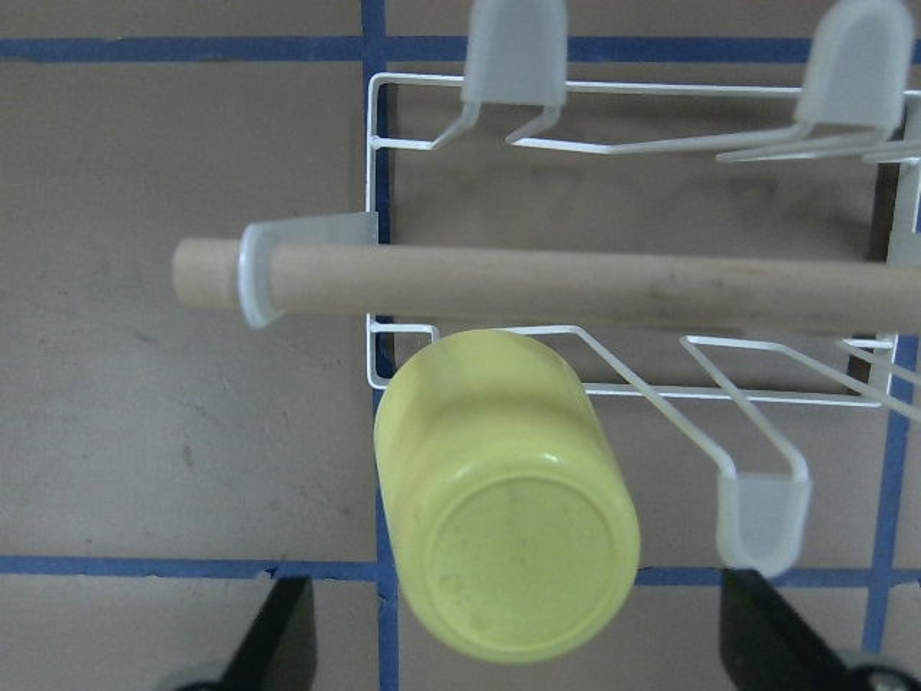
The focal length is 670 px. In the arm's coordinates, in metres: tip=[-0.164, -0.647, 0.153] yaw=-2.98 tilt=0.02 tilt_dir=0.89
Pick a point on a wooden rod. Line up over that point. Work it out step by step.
Wooden rod: at (576, 285)
Going straight down, the gripper lands at: (512, 586)
Error right in the picture ~ 0.012 m
Error up in the picture ~ 0.072 m
Picture right, in the arm's axes = (cos(yaw), sin(yaw)) = (cos(-2.98), sin(-2.98)) = (-0.987, -0.161)
Picture up, in the arm's axes = (-sin(yaw), cos(yaw)) = (0.161, -0.987)
Move = error right * picture right + error up * picture up = 0.012 * (-0.987, -0.161) + 0.072 * (0.161, -0.987) = (0.000, -0.073) m
Goal = tip + move = (-0.164, -0.647) + (0.000, -0.073) = (-0.164, -0.720) m
Distance to move = sqrt(0.000**2 + (-0.073)**2) = 0.073 m
Lined up before the move (within 0.02 m)? 0.073 >= 0.02, so no
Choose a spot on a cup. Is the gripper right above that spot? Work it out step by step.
Cup: at (504, 498)
Going straight down, the gripper lands at: (512, 586)
Error right in the picture ~ -0.002 m
Error up in the picture ~ 0.026 m
Picture right, in the arm's axes = (cos(yaw), sin(yaw)) = (cos(-2.98), sin(-2.98)) = (-0.987, -0.161)
Picture up, in the arm's axes = (-sin(yaw), cos(yaw)) = (0.161, -0.987)
Move = error right * picture right + error up * picture up = -0.002 * (-0.987, -0.161) + 0.026 * (0.161, -0.987) = (0.006, -0.025) m
Goal = tip + move = (-0.164, -0.647) + (0.006, -0.025) = (-0.158, -0.672) m
Distance to move = sqrt(0.006**2 + (-0.025)**2) = 0.026 m
Lined up (within 0.02 m)? 0.026 >= 0.02, so no
